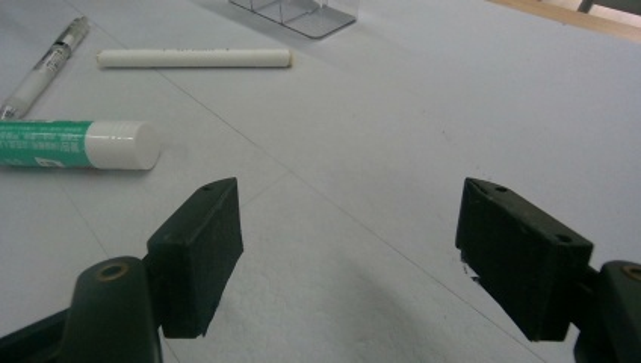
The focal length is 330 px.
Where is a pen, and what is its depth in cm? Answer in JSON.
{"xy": [38, 79], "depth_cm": 22.7}
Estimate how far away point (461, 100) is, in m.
0.222
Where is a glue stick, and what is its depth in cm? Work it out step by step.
Location: (50, 144)
Opposite edges: (79, 166), (80, 121)
Apparent size = √((80 − 79)² + (166 − 121)²) = 45 px
Physical size ≈ 2.3 cm
Depth = focal length × physical size / apparent size = 330 × 2.3 / 45 = 16.9 cm
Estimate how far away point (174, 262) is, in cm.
6.5
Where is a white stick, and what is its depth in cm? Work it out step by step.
Location: (147, 58)
Opposite edges: (97, 58), (291, 58)
Apparent size = 291 − 97 = 194 px
Physical size ≈ 14.6 cm
Depth = focal length × physical size / apparent size = 330 × 14.6 / 194 = 24.8 cm
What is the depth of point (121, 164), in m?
0.168
